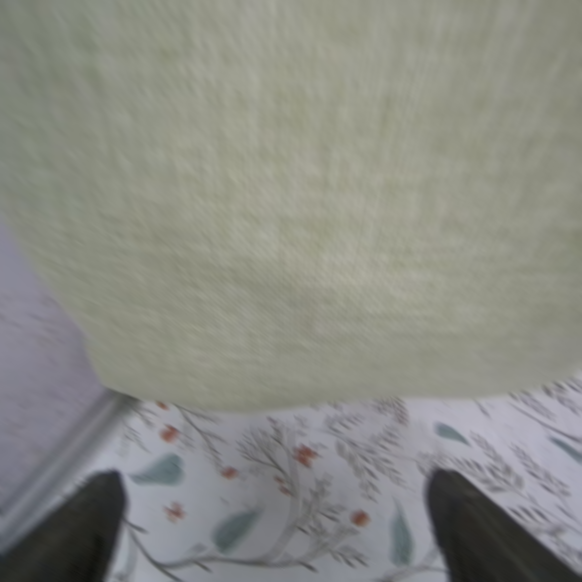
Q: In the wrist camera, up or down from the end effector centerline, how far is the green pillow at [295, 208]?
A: Estimate: 2.6 inches up.
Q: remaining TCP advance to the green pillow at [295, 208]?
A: 1.4 inches in the pointing direction.
